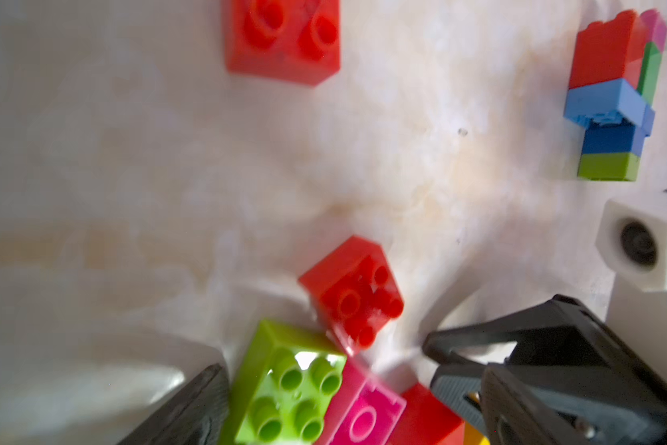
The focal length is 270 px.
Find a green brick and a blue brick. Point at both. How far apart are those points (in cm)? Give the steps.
Green brick: pixel (603, 167), depth ~ 23.2 cm
Blue brick: pixel (606, 104), depth ~ 19.5 cm
Offset in the image plane ~ 4.8 cm
Depth offset = 23.2 - 19.5 = 3.7 cm
Distance = sqrt(offset in the image plane**2 + depth offset**2) = sqrt(4.8**2 + 3.7**2) = 6.1 cm
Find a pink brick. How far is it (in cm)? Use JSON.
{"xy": [366, 408], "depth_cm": 11.5}
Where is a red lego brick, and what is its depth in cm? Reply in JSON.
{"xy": [608, 54], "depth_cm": 19.5}
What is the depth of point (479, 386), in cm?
13.4
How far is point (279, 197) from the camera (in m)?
0.100
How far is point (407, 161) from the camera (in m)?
0.131
